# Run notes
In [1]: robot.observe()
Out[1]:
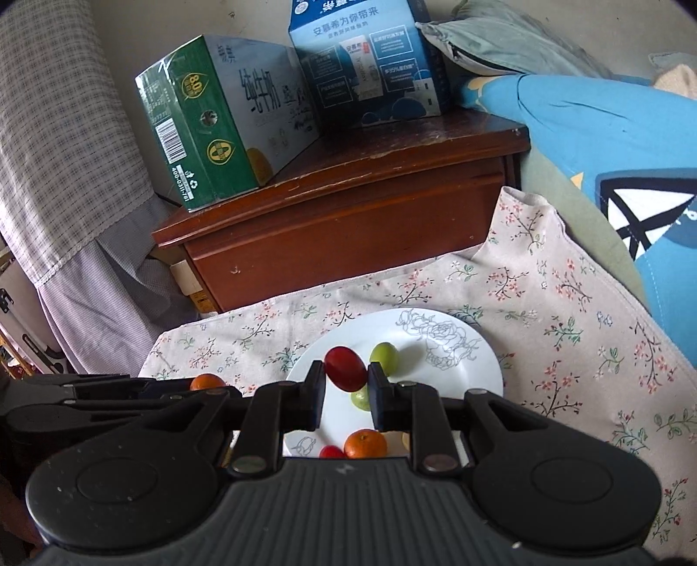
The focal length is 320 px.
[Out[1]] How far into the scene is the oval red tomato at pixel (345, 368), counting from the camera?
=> Estimated at 0.140m.
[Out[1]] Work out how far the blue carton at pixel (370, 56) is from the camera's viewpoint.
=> About 0.430m.
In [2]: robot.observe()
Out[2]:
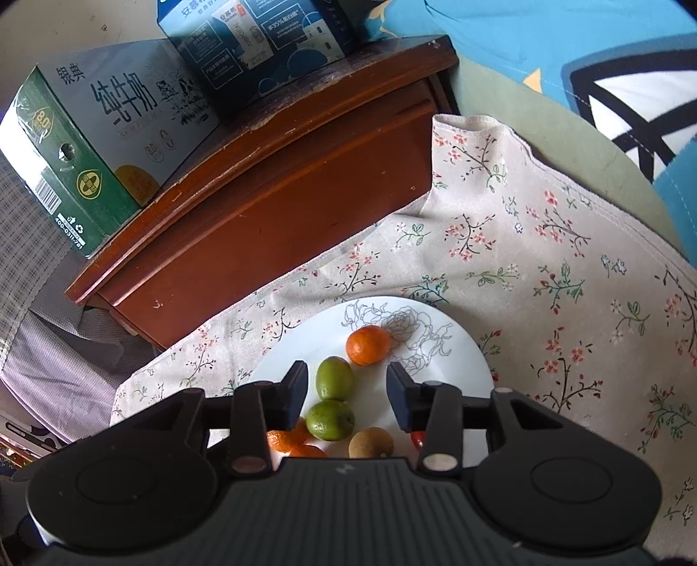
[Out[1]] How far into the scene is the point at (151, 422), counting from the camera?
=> 0.066m, roughly.
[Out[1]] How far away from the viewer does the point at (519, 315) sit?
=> 0.301m from the camera.
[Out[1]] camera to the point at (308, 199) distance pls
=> That's 0.362m.
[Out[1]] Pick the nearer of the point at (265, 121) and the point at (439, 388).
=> Pretty sure it's the point at (439, 388).
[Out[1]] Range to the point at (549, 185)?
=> 0.275m, roughly.
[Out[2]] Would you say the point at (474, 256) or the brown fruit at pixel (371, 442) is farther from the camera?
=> It's the point at (474, 256).
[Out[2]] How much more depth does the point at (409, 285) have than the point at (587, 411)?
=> My estimate is 0.130m.
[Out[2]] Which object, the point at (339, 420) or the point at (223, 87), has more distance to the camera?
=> It's the point at (223, 87).
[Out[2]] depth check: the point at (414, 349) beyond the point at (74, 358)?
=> No.
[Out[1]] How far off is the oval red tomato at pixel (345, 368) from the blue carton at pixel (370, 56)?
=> It comes to 0.514m.
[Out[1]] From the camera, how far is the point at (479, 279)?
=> It's about 0.357m away.
